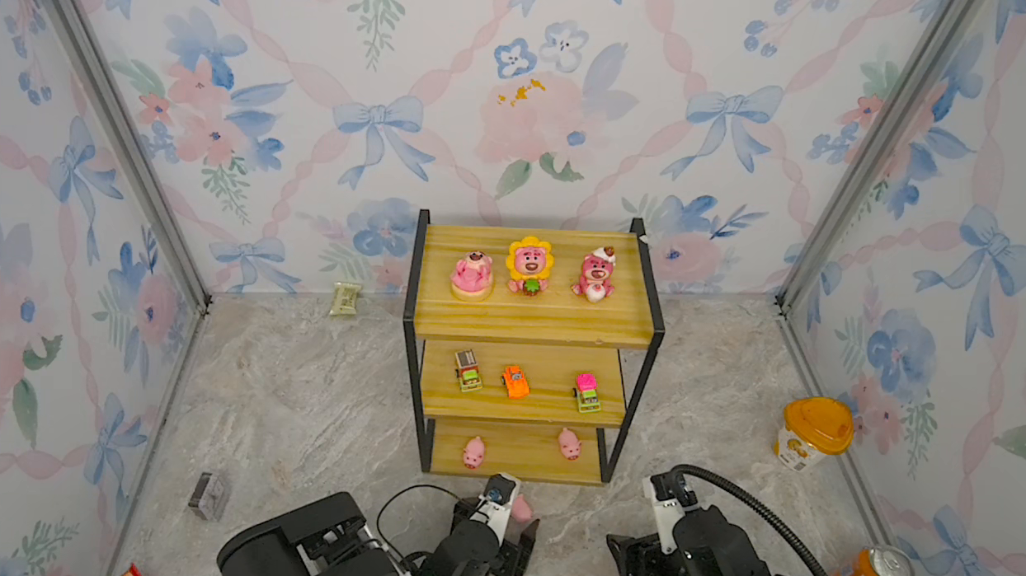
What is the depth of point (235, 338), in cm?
116.7
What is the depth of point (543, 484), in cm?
97.6
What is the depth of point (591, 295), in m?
0.729
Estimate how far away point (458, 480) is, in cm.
98.1
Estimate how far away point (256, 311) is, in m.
1.214
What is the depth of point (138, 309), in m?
1.054
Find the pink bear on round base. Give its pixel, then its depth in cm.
(474, 278), 72.8 cm
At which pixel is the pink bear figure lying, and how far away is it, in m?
(595, 275), 0.716 m
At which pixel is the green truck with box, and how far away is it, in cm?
(466, 362), 85.5 cm
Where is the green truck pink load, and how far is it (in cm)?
(587, 391), 83.7 cm
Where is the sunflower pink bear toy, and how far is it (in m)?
(529, 260), 0.722 m
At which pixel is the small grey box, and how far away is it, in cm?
(209, 497), 90.6 cm
